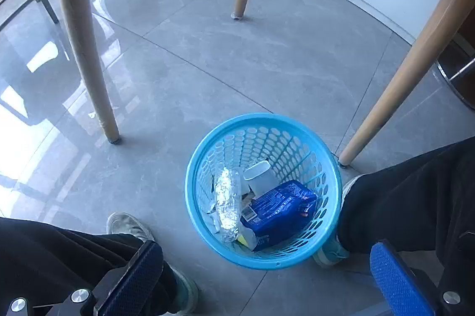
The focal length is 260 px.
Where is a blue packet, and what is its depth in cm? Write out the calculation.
Position in the image: (279, 214)
Edge pixels: (251, 230), (315, 194)
Size in pixels = sqrt((315 - 251)^2 + (230 - 194)^2) = 73 px
Physical size ≈ 13.5 cm
Distance = focal length * physical size / size in pixels = 260 * 13.5 / 73 = 48.1 cm
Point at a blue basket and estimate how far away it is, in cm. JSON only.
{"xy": [249, 139], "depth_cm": 49.9}
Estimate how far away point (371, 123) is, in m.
0.536
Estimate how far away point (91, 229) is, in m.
0.593
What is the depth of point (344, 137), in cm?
84.9
